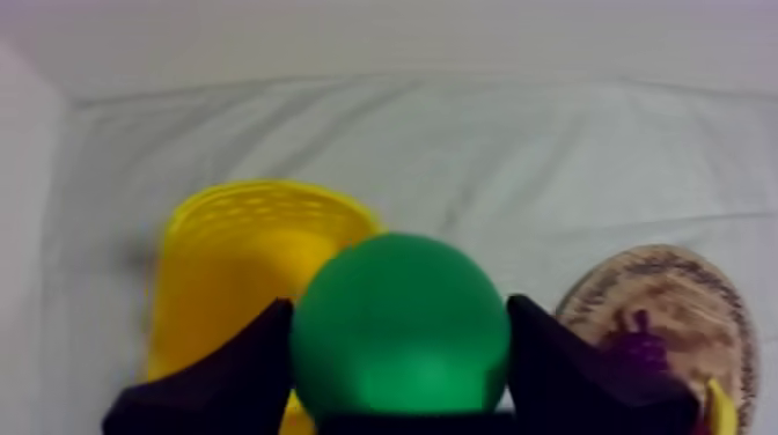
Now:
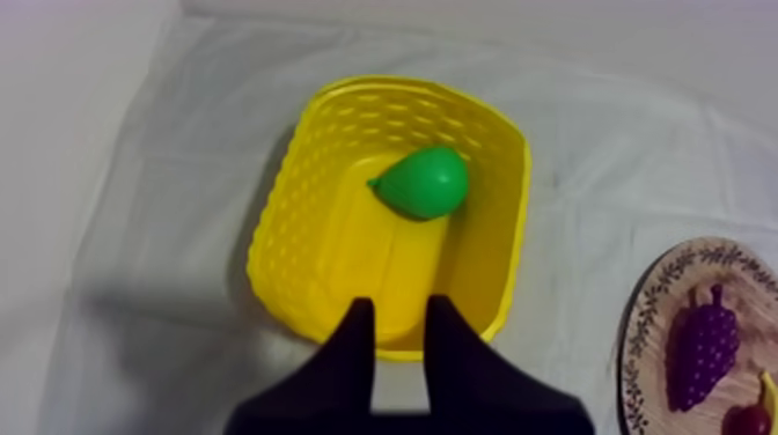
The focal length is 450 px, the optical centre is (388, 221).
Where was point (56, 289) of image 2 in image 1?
[28, 401]
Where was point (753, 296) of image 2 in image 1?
[694, 301]
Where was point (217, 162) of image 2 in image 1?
[125, 264]
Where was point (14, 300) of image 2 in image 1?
out of view
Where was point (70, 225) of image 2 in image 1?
[22, 344]
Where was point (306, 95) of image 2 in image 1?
[190, 177]
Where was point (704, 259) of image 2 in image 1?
[631, 275]
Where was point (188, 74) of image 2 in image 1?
[86, 173]
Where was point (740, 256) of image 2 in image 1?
[677, 260]
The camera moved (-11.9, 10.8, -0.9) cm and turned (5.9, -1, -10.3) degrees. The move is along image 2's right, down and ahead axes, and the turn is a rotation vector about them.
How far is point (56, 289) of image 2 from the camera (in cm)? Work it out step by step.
Same point in image 1: (28, 401)
Lens distortion: too large to triangulate
Estimated depth ≈ 38.9 cm
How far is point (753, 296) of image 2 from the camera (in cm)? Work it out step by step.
Same point in image 1: (694, 301)
Lens distortion: too large to triangulate
Estimated depth ≈ 42.6 cm
